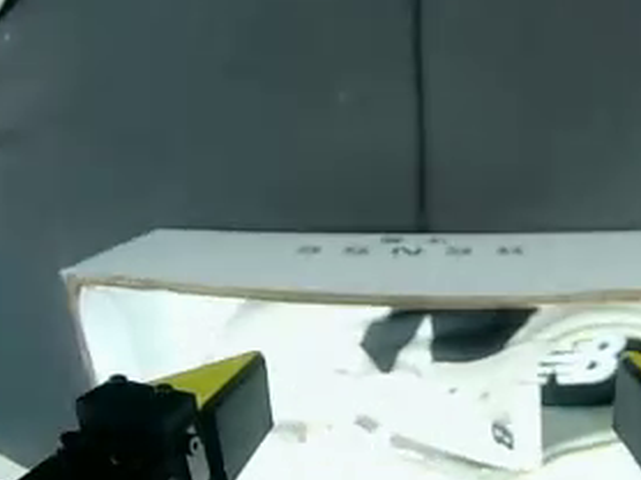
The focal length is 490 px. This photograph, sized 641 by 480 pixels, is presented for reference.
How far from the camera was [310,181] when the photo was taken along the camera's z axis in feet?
0.981

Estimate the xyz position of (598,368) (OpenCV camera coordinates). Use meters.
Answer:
(0.148, 0.076, 0.232)

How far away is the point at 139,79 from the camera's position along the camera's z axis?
0.318 meters

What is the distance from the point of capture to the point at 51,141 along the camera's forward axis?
1.167ft

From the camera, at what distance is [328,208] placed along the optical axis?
30.0cm

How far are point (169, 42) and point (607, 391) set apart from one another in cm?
35.2

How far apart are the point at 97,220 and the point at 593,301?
0.340 metres

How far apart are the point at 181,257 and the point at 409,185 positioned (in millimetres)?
139

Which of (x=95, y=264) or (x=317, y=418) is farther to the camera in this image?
(x=95, y=264)

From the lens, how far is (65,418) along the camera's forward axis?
437 millimetres

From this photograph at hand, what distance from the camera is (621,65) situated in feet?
0.752

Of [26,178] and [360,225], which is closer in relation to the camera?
[360,225]

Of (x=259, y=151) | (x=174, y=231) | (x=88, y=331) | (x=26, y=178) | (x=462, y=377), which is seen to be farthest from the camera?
(x=26, y=178)

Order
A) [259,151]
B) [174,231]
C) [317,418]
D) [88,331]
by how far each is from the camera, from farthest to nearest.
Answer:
[174,231]
[259,151]
[88,331]
[317,418]

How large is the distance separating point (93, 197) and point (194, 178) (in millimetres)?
100

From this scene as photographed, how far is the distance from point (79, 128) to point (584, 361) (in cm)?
38.2

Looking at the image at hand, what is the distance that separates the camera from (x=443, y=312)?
23.5cm

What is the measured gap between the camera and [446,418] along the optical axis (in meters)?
0.203

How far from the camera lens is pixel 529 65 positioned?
246 mm

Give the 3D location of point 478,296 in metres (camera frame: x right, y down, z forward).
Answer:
(0.062, 0.023, 0.187)

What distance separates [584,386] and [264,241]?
20.4cm

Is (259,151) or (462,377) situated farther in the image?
(259,151)

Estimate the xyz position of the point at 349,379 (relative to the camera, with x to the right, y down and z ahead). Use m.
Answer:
(0.012, 0.069, 0.236)
